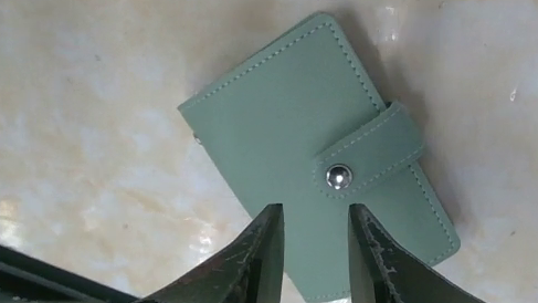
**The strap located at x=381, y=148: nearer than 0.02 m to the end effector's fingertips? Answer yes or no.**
no

